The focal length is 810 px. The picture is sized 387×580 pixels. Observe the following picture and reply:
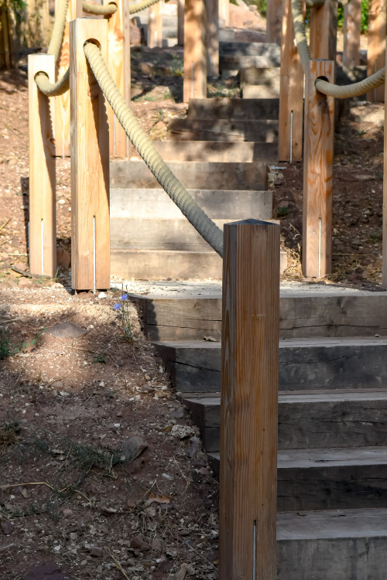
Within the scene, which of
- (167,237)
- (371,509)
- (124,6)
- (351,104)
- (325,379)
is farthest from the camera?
(351,104)

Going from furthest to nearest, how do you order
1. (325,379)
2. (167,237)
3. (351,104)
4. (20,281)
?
1. (351,104)
2. (167,237)
3. (20,281)
4. (325,379)

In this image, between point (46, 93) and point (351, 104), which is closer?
point (46, 93)

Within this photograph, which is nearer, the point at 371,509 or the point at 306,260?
the point at 371,509

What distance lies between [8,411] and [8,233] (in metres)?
2.53

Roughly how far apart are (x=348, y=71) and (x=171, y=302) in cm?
536

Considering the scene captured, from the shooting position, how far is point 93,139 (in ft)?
12.1

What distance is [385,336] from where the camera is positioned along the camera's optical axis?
383cm

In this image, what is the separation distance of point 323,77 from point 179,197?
7.59 ft

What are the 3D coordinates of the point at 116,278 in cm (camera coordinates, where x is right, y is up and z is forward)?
(-44, 6, 464)

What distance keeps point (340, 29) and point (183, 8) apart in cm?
508

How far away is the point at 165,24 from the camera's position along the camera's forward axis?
12.6 meters

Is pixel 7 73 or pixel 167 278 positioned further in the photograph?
pixel 7 73

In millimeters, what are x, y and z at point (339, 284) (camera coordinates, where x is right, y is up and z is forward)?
(824, 29, 4557)

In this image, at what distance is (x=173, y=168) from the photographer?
18.8 feet

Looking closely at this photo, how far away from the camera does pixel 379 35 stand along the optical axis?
7924mm

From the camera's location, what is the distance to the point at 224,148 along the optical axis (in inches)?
246

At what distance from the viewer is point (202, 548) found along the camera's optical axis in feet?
8.88

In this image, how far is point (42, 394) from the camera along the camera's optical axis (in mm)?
3146

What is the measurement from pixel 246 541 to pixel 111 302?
5.39ft

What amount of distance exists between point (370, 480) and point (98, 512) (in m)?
0.96

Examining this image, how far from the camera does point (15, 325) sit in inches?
136

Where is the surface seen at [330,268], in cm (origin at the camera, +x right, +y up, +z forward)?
(84, 13, 495)
